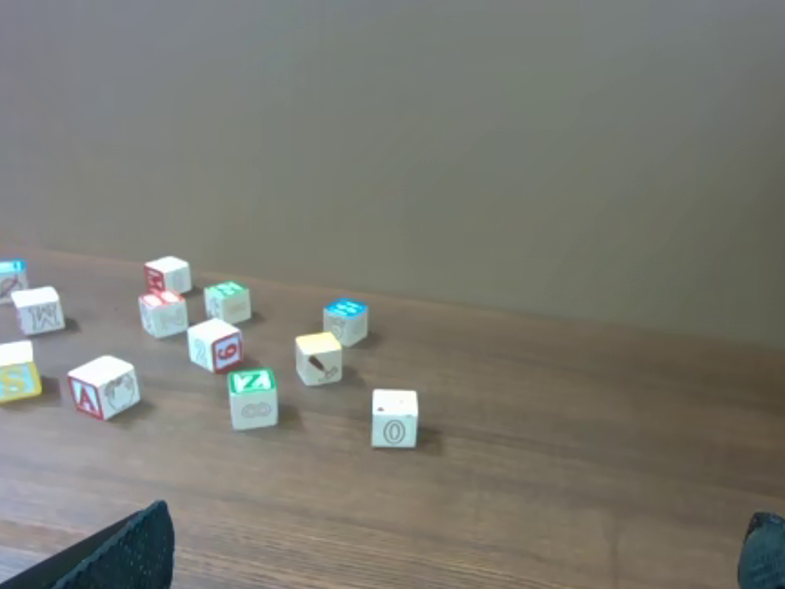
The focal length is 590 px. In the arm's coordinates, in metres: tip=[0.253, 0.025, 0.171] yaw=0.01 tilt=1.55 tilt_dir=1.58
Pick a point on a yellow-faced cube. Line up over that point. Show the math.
Yellow-faced cube: at (9, 360)
Where the gripper would land: below the picture
Offset right in the picture: about -0.297 m
Offset up in the picture: about 0.282 m
Picture right, in the arm's axes = (cos(yaw), sin(yaw)) = (cos(0.01), sin(0.01)) = (1.000, 0.010)
Picture up, in the arm's axes = (-sin(yaw), cos(yaw)) = (-0.010, 1.000)
Move = offset right * picture right + offset up * picture up = -0.297 * (1.000, 0.010) + 0.282 * (-0.010, 1.000) = (-0.300, 0.279) m
Target = tip + move = (0.253, 0.025) + (-0.300, 0.279) = (-0.047, 0.304) m
Distance to move = sqrt((-0.300)^2 + 0.279^2) = 0.410 m
Lined up before the move (within 0.02 m)? 0.410 >= 0.02, so no
